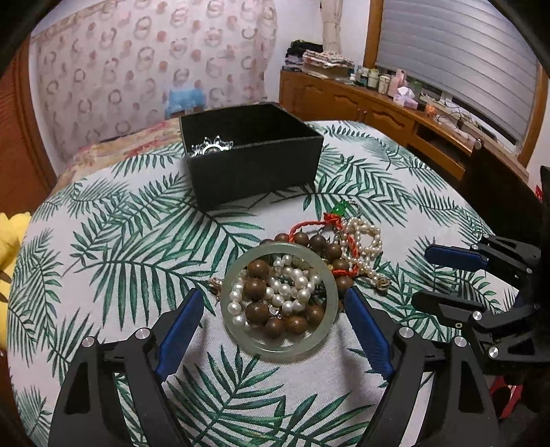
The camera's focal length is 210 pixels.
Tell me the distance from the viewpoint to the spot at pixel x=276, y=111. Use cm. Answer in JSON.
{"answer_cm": 24.7}
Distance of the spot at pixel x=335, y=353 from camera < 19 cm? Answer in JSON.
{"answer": true}
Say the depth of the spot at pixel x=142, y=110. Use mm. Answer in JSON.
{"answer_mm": 1393}
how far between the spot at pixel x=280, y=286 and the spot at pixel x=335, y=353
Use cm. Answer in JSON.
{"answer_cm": 5.8}
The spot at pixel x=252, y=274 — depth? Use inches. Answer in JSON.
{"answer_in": 5.0}
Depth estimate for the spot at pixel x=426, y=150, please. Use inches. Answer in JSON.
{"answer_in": 34.5}
